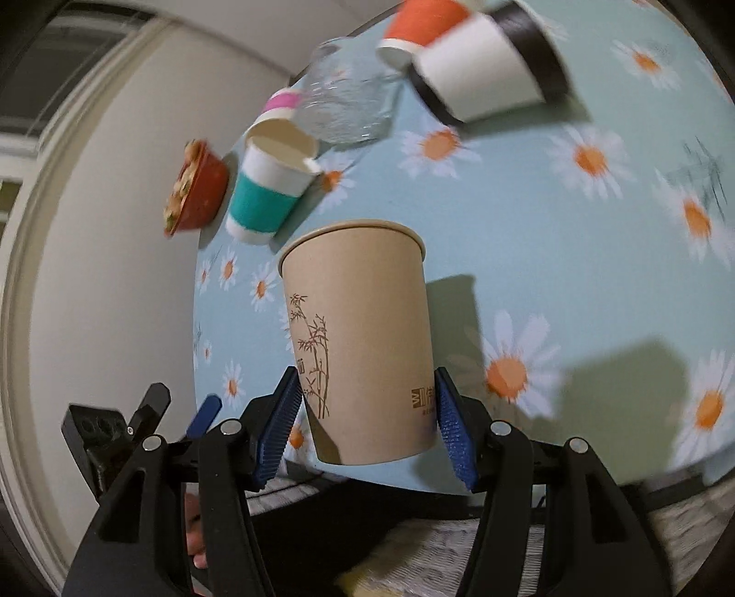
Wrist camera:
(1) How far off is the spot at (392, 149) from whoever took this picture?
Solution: 181 mm
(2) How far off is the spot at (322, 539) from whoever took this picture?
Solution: 256 mm
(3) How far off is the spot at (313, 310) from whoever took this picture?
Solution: 98 mm
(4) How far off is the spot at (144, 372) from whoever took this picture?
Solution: 531 mm
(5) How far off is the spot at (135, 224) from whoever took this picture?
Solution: 557 mm
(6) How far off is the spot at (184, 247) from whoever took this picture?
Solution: 680 mm
